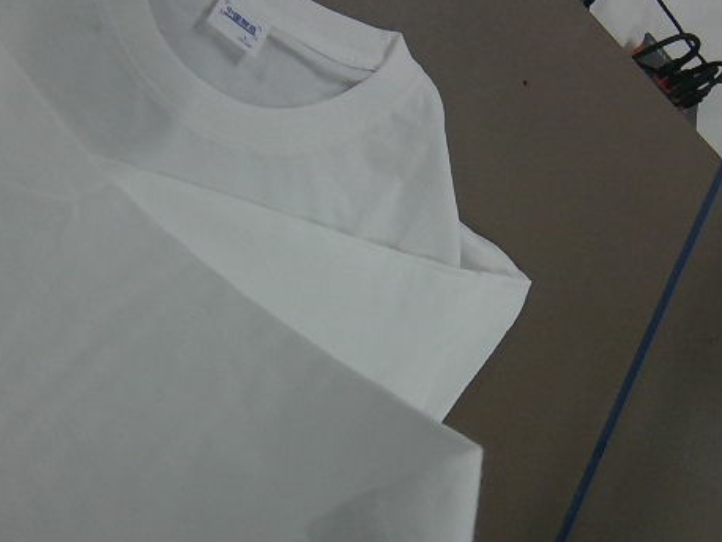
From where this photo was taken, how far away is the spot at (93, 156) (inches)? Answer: ~14.4 inches.
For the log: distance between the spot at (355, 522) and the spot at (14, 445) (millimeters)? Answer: ~170 millimeters.
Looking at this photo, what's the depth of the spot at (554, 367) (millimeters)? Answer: ~527 millimeters.
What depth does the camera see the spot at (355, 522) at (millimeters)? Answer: ~181 millimeters.
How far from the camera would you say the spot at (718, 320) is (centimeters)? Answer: ~62.3 centimeters.
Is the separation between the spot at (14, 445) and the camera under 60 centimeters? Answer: Yes.
